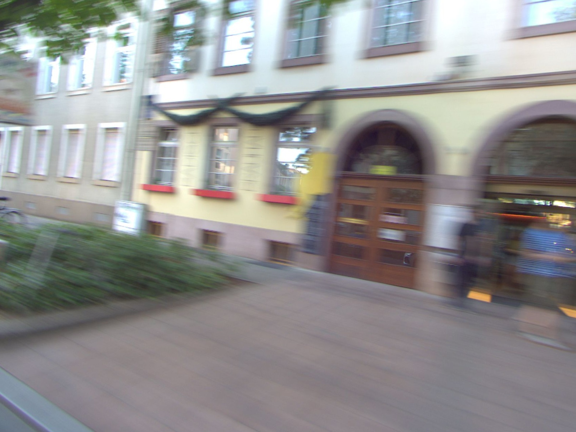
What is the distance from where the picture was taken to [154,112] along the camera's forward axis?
662 cm

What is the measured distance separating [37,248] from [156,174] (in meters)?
7.68

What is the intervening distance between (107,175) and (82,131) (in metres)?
2.33

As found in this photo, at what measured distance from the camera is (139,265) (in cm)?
523

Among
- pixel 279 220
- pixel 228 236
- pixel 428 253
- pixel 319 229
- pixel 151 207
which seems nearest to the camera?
pixel 428 253

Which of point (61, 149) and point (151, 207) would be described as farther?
point (61, 149)

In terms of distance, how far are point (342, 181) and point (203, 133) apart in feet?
16.0

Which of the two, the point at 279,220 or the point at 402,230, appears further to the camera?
the point at 279,220

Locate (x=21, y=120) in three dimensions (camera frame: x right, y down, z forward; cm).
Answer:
(-370, -128, 518)

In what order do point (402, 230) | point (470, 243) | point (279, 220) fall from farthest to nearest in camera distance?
1. point (279, 220)
2. point (402, 230)
3. point (470, 243)

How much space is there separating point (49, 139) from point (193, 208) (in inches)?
361

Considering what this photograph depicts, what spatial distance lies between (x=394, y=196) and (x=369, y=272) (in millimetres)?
3264

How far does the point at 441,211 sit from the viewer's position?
734 centimetres

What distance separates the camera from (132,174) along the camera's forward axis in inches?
501

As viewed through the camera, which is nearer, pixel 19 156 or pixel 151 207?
pixel 151 207

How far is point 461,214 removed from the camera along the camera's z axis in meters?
7.15

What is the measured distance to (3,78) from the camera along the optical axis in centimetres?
502

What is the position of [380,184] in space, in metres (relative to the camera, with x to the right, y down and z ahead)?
(2.20, -0.71, 8.32)

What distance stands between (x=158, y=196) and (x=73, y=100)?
6662mm

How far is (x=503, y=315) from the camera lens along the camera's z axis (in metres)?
6.08

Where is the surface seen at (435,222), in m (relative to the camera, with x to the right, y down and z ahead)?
(3.12, 0.13, 7.39)

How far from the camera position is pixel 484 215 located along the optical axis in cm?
956

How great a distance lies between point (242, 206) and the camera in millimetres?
10124
